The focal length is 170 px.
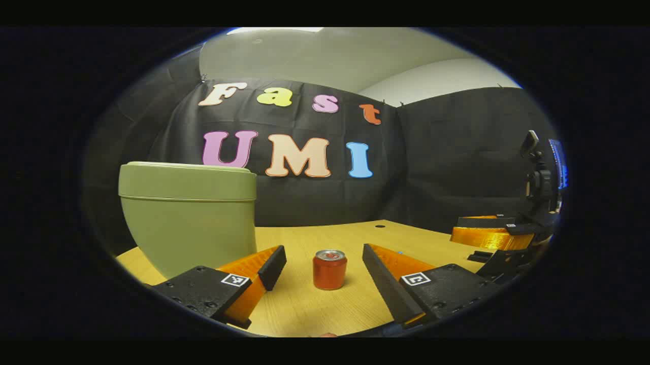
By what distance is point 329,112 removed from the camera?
3.298 ft

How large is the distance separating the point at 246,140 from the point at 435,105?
3.936ft

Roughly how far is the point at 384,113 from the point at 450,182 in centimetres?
73.9

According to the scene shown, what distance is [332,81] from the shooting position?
2.278 m

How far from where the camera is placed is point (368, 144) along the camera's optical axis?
1047mm

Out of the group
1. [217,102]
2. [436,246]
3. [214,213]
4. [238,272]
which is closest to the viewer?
[238,272]

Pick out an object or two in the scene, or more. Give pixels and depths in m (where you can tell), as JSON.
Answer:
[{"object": "upright pop can", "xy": [330, 269], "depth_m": 0.236}, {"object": "closed green garbage bin", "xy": [188, 215]}, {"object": "light wooden desktop", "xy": [325, 314]}]

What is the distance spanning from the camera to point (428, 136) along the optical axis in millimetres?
801

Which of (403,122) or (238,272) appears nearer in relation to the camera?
(238,272)

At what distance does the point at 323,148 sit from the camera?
94.7 cm

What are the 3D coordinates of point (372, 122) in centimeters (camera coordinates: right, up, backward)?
(36.1, 53.4, -108.9)

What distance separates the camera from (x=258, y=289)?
0.077 meters

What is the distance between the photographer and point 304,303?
0.208 meters

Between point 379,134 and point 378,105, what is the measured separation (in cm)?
31.3

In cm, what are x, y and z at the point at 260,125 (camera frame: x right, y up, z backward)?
(-37.9, 39.7, -83.3)

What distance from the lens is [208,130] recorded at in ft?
2.331

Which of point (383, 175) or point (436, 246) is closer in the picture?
point (436, 246)

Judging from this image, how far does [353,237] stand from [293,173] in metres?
0.493
